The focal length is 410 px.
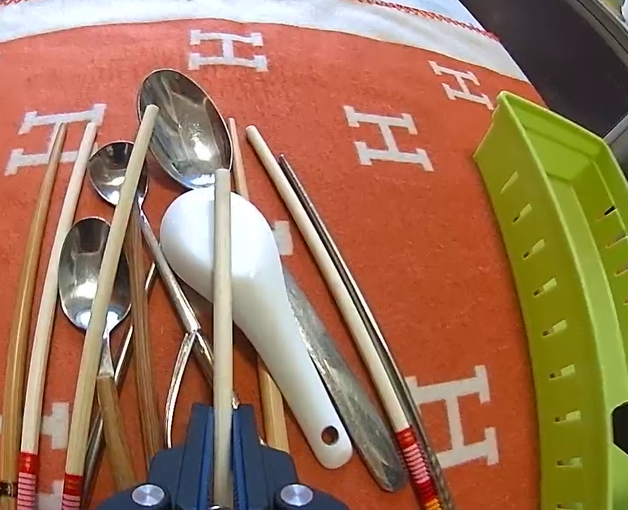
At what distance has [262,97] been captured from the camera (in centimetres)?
21.2

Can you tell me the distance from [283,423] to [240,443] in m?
0.042

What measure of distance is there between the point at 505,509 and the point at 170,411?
0.508 feet

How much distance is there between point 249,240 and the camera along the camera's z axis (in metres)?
0.146

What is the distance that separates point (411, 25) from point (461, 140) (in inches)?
5.68

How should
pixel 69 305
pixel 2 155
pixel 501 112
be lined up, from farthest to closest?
1. pixel 501 112
2. pixel 2 155
3. pixel 69 305

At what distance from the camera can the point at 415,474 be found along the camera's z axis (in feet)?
0.455

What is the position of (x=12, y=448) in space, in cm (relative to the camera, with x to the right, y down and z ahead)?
(-10.1, 6.6, 9.9)

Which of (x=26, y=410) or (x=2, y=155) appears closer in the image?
(x=26, y=410)

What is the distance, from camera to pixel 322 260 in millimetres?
168

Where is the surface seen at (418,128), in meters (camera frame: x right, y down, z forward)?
(0.067, -0.078, 0.237)

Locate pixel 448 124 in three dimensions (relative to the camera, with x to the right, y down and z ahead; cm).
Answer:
(9.2, -8.6, 25.0)

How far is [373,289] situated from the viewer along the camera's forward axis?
0.572 feet

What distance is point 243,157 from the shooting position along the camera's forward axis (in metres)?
0.187

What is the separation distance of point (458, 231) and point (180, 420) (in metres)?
0.161

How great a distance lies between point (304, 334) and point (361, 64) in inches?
7.63

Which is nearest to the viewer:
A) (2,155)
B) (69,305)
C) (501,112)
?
(69,305)

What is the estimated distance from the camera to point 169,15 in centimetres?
23.5

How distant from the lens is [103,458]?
0.112 meters

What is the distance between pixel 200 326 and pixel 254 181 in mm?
74

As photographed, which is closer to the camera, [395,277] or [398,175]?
[395,277]

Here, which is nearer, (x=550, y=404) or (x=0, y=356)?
(x=0, y=356)

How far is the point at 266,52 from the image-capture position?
234 millimetres
